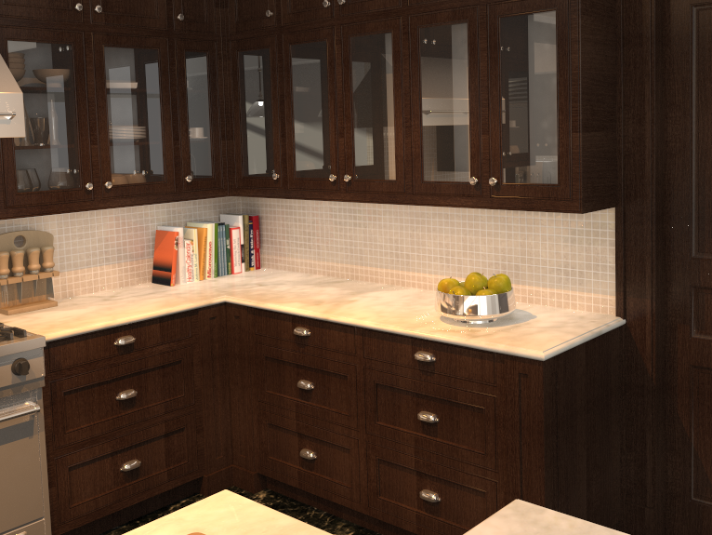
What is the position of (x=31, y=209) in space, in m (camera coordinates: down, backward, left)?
(-0.24, -3.48, 1.36)

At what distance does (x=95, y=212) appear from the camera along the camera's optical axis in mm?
4024

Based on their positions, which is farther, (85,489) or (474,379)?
(85,489)

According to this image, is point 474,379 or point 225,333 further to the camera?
point 225,333

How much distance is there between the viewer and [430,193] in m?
3.37

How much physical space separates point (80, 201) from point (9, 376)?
863mm

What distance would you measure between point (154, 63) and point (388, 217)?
133cm

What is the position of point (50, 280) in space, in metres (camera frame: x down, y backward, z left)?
(0.05, -3.78, 1.38)

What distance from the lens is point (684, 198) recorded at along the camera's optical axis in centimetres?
303

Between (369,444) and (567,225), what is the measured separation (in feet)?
3.90

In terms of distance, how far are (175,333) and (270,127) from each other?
1.08m

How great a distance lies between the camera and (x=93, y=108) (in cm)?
363

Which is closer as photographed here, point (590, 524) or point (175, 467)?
point (590, 524)

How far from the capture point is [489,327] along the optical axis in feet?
10.1

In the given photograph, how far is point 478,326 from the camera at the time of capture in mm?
3124

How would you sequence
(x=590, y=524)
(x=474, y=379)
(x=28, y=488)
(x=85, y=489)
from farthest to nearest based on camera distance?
(x=85, y=489) > (x=28, y=488) > (x=474, y=379) > (x=590, y=524)

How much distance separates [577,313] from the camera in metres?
3.27

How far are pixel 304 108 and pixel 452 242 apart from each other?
930mm

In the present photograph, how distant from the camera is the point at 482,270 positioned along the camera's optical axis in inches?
142

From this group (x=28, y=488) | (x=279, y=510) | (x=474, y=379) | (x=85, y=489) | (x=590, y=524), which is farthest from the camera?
(x=279, y=510)

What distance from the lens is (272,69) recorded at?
3.90m

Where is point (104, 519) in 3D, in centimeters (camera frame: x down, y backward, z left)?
(106, -361, 106)

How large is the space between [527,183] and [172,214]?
2072 mm
